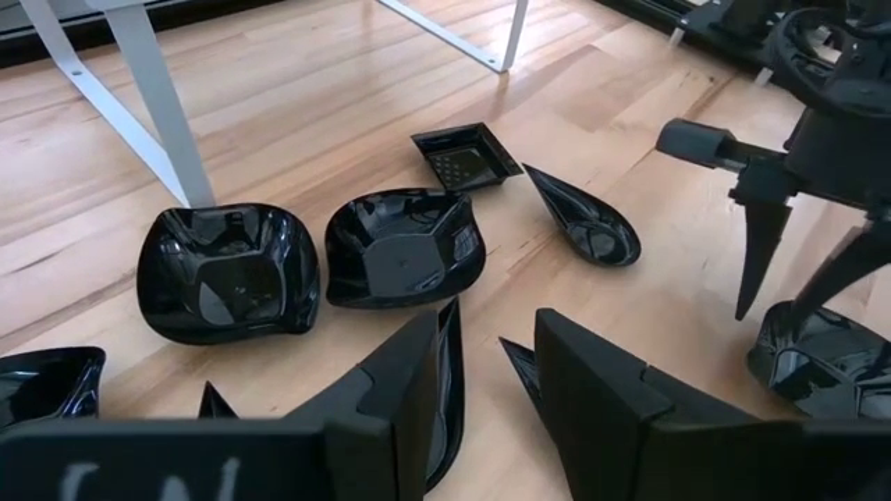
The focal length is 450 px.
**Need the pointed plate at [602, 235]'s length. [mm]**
77

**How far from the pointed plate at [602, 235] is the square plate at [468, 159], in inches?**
4.5

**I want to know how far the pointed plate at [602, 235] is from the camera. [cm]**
30.3

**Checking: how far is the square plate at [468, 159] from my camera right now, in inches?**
13.4

